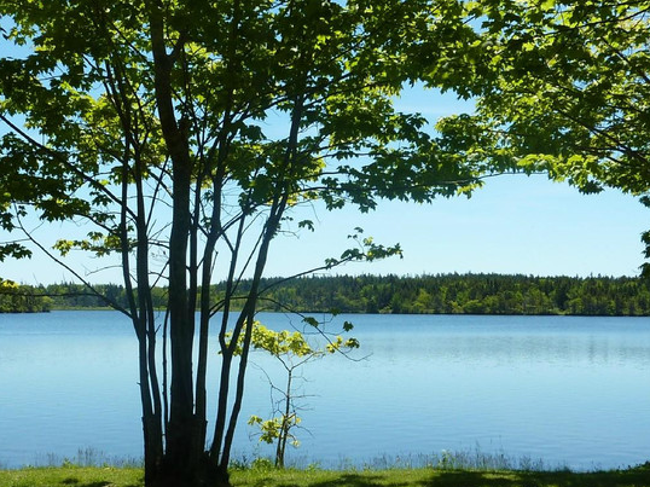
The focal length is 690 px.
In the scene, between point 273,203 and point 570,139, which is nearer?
point 273,203

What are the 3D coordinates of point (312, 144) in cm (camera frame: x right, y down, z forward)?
(-19, -138, 979)

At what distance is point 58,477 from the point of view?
1128 centimetres

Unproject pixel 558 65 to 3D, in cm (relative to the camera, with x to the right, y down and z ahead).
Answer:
(321, -243, 974)

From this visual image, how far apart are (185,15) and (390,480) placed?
7203 mm

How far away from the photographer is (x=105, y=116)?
10.3m

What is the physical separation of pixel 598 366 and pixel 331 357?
59.1 ft

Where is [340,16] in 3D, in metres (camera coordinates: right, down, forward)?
(0.18, -2.86, 8.88)

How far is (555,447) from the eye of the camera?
21.5 meters

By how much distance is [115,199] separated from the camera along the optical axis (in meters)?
10.1

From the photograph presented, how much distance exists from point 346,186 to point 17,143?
4.40m

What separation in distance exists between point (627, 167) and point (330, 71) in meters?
6.68

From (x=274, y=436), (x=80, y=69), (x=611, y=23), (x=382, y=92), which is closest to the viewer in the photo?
(x=611, y=23)

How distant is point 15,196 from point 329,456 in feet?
46.0

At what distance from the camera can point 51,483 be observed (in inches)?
414

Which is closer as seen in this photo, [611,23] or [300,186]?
[611,23]

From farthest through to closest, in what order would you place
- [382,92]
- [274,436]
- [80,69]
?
[274,436] → [382,92] → [80,69]

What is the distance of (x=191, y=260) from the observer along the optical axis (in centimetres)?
957

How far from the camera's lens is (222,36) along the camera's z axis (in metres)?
8.29

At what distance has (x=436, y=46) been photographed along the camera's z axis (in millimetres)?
8820

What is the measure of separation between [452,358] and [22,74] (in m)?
48.4

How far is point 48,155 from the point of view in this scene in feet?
29.4
